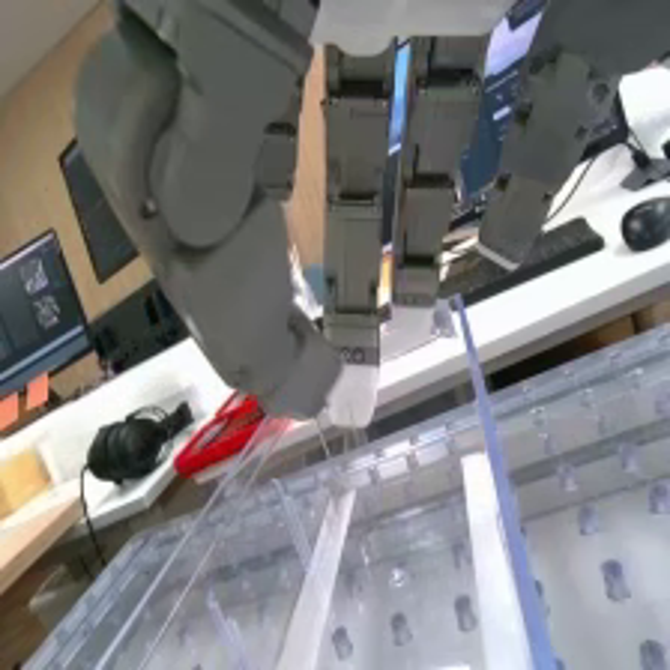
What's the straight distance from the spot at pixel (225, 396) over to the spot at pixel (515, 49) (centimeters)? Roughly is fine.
85
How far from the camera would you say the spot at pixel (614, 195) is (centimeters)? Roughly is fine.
81
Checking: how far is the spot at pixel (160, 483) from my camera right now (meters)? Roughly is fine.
0.72
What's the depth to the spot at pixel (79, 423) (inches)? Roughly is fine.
43
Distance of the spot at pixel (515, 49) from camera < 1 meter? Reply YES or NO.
YES
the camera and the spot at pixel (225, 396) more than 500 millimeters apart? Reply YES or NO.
YES
